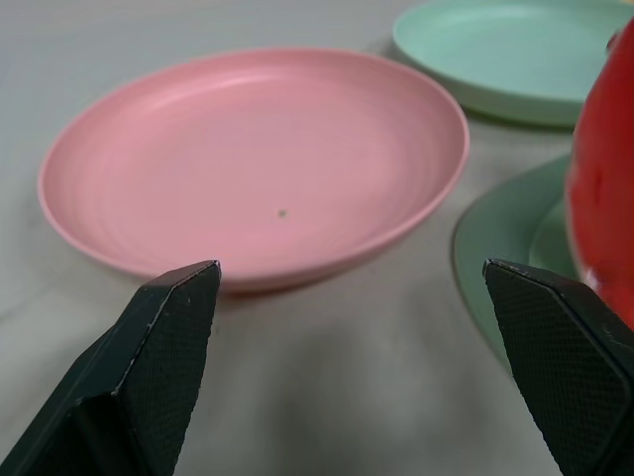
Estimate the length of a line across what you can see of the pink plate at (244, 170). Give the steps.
Actual size ≈ 17.8 cm
Endpoints: (38, 182), (465, 159)
Size in pixels = √((465 − 38)² + (182 − 159)²) = 428 px
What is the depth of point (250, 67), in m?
0.259
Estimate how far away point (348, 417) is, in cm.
11.6
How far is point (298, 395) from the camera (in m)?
0.122
